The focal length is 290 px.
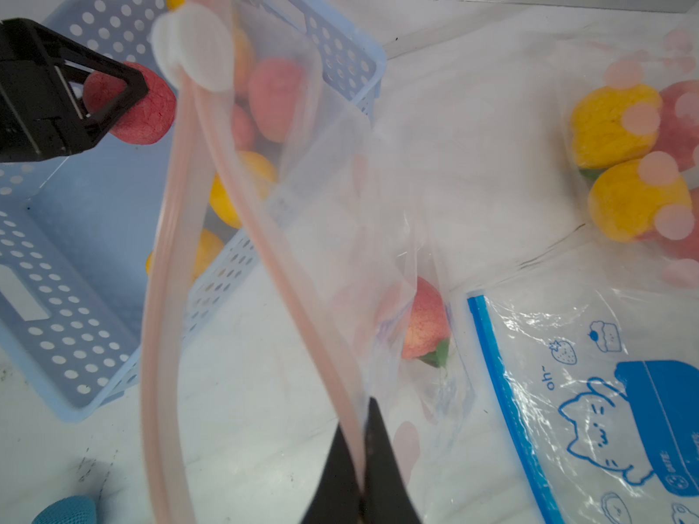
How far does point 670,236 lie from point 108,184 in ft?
1.65

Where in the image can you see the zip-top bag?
(326,217)

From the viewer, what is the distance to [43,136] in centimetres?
16.6

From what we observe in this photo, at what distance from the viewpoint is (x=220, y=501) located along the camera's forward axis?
275 millimetres

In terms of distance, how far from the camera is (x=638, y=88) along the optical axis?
0.715 ft

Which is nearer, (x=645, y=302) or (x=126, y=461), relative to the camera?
(x=645, y=302)

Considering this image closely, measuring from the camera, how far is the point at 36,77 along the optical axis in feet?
0.51

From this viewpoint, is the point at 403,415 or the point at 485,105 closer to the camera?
the point at 403,415

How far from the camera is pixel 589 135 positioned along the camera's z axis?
0.23 meters

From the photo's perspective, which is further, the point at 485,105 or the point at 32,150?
the point at 485,105

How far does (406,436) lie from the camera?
262 mm

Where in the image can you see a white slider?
(192, 45)

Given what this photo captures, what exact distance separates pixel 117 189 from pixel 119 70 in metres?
0.15

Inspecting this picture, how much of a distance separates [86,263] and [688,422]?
52.2 centimetres

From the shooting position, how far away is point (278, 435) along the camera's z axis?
0.906 feet

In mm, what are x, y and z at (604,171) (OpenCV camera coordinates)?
(214, -70, 235)

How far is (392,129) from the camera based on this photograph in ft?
0.97

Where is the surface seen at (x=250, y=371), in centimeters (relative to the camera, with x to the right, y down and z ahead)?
(-9.3, 9.6, 28.4)

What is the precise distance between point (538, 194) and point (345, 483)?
11.87 inches
